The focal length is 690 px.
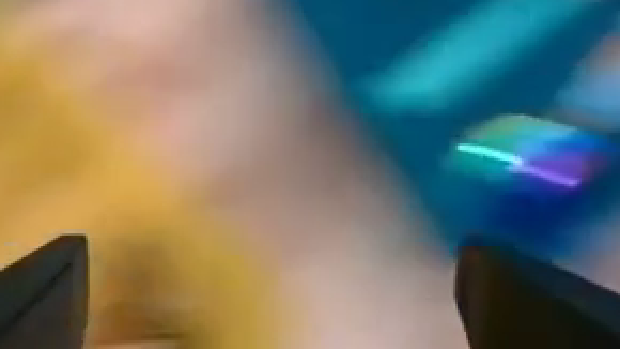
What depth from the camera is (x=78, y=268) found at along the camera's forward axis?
94 millimetres

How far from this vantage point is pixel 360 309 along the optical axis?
0.295m

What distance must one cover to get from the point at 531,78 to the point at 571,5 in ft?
0.141

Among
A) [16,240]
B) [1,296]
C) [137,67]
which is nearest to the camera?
[1,296]

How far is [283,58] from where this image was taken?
310mm

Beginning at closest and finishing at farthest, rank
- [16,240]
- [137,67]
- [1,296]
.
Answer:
1. [1,296]
2. [16,240]
3. [137,67]

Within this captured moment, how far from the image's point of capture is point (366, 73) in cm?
31.4

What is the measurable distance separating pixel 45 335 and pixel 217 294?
0.204 meters

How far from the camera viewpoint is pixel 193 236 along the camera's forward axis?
0.941ft

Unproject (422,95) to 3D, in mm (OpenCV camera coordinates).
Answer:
(48, -35, 314)

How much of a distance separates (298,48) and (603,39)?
143 mm

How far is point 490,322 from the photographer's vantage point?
101 mm

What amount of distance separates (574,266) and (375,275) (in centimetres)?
8.7

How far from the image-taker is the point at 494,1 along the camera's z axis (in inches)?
13.13

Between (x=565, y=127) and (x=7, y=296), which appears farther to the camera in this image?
(x=565, y=127)

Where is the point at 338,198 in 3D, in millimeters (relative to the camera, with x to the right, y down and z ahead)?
(11, 10, 303)

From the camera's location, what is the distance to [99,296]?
10.80 inches

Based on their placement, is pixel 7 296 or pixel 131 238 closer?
pixel 7 296

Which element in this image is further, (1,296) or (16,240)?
(16,240)

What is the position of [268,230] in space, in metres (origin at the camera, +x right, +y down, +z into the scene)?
(-0.019, 0.023, 0.294)

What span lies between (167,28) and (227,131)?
0.054 meters

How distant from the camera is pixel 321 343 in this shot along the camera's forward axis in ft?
0.949

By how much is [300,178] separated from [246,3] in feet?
0.276
